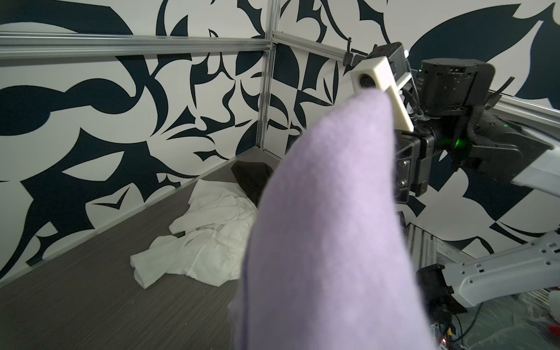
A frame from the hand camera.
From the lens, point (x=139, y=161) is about 22.4 inches away.
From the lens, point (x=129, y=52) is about 16.8 inches away.
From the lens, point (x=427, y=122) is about 9.8 inches away.
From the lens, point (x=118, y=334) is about 14.7 inches away.
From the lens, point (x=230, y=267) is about 18.8 inches away.
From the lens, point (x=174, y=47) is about 19.4 inches away.
